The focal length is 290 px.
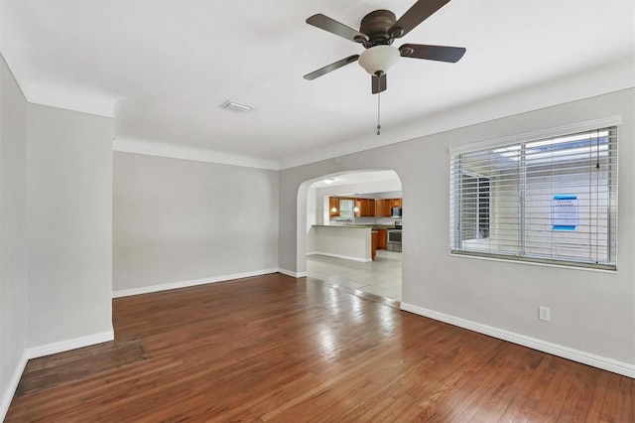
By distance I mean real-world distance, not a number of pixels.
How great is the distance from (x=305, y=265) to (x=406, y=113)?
12.4 feet

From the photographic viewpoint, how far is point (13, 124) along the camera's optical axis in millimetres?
2148

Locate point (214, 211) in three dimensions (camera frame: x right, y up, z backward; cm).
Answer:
(-196, 1, -546)

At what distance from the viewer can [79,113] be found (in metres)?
2.83

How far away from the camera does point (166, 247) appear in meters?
4.90

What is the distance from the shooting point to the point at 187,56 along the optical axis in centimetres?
220

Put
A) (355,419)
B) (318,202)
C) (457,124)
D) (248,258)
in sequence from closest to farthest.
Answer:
(355,419)
(457,124)
(248,258)
(318,202)

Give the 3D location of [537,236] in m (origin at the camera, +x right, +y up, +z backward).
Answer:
(2.20, -0.25, -2.85)

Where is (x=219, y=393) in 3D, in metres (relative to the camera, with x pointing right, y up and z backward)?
(-0.72, -1.35, -2.11)

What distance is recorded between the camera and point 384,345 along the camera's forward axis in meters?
2.88

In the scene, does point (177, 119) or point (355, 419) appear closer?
point (355, 419)

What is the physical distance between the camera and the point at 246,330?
3258 millimetres

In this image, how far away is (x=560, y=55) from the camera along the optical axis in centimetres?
221

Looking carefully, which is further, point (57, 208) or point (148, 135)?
point (148, 135)

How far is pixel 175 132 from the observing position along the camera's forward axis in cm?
418

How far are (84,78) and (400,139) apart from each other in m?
3.53

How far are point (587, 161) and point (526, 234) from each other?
83cm

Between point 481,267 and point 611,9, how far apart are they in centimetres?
236

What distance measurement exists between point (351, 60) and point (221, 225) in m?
4.42

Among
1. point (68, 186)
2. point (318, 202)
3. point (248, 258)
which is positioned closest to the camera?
point (68, 186)

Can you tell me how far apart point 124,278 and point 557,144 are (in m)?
5.89

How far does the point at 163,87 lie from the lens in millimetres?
2734

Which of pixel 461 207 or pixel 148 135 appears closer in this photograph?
pixel 461 207
